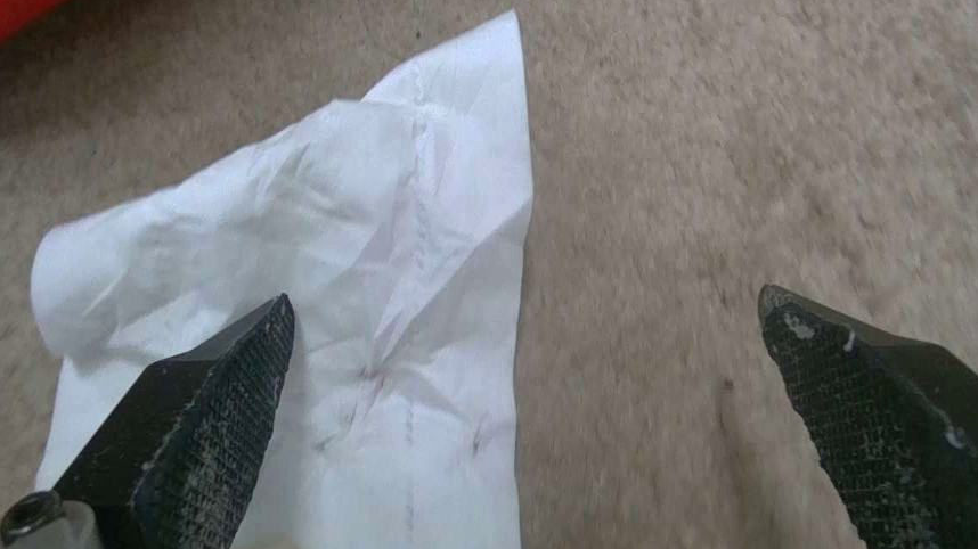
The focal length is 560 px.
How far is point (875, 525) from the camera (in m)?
0.090
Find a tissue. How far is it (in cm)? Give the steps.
Pixel: (382, 339)
Edges: (39, 331), (517, 316)
Apparent span = sqrt((517 - 39)^2 + (331 - 316)^2) = 478 px
Actual span: about 11.0 cm
Distance from the camera = focal length * actual span / apparent span = 560 * 11.0 / 478 = 12.9 cm
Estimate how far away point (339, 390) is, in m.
0.134
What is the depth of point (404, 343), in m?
0.135
